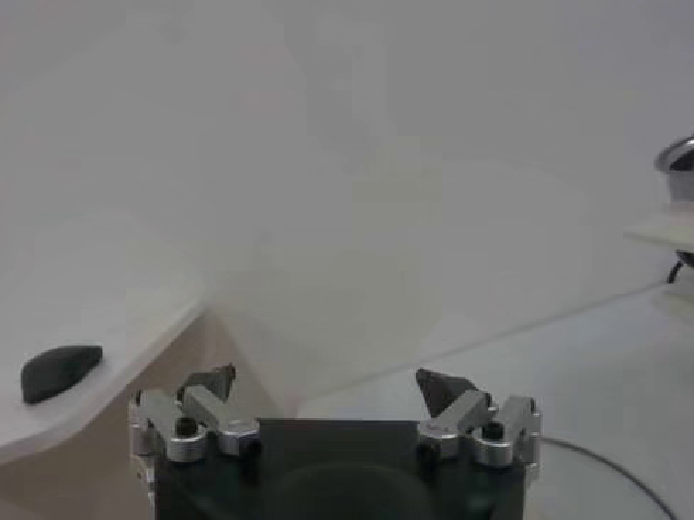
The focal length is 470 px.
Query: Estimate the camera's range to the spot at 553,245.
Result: 63.9 cm
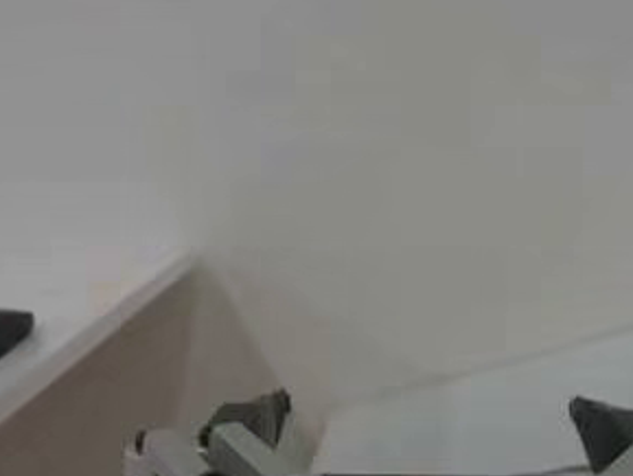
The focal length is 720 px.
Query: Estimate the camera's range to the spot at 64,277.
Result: 75.8 cm
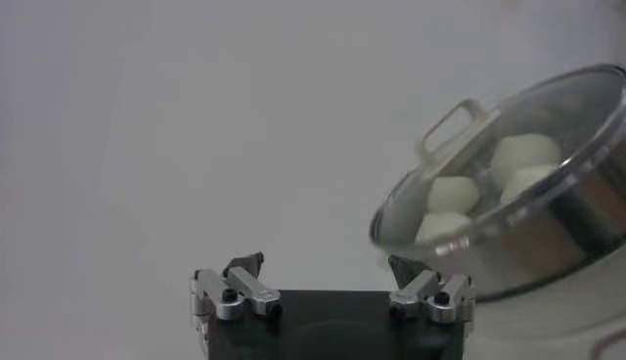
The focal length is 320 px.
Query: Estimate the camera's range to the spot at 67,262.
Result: 59.0 cm
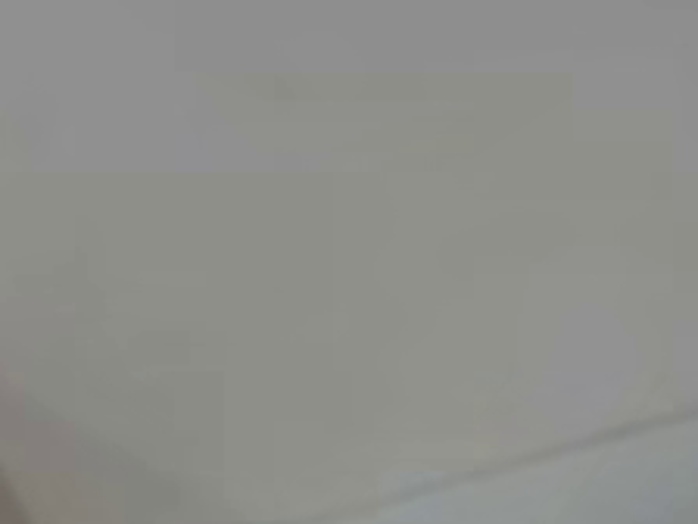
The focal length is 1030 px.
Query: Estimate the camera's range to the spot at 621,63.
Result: 64.7 cm
